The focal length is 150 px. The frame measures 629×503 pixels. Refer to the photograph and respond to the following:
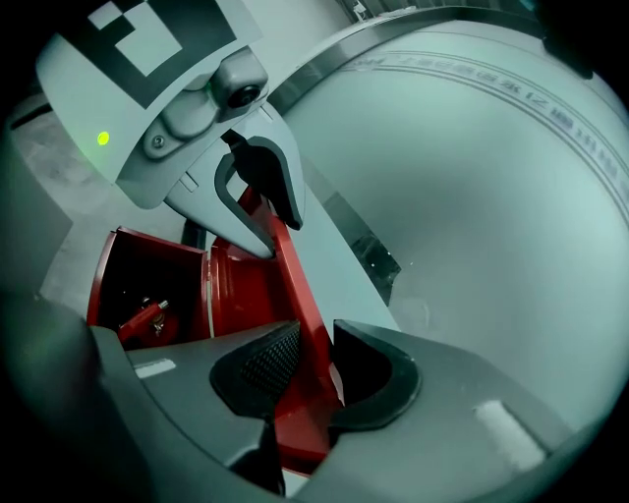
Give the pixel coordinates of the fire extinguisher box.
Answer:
(148, 275)

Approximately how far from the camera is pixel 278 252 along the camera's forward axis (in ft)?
0.370

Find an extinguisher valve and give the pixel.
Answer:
(144,318)

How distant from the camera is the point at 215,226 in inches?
2.91

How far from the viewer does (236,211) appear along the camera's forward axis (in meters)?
0.082

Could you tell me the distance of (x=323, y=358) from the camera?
8.8 centimetres

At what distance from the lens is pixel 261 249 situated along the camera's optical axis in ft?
0.344

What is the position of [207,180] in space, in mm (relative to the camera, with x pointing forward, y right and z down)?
(62, -56, -35)

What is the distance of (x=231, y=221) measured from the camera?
81 millimetres

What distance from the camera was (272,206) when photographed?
0.134m

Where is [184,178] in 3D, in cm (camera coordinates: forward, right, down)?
(5.4, -6.4, -3.4)

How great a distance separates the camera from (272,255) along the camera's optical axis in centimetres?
11.6
